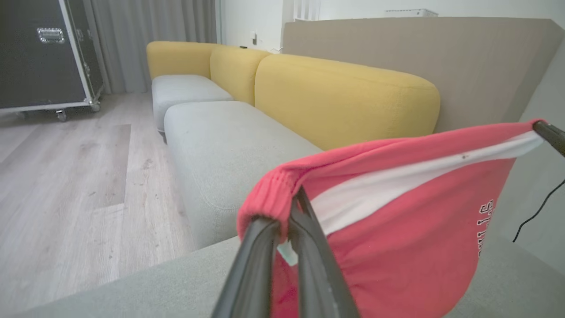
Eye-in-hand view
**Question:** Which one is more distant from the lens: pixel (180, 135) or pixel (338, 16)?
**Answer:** pixel (338, 16)

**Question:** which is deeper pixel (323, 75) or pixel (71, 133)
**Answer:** pixel (71, 133)

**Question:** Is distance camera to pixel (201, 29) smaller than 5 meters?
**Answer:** Yep.

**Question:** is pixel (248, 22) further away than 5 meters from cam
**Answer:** Nope.

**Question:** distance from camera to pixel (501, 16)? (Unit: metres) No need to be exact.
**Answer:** 0.8

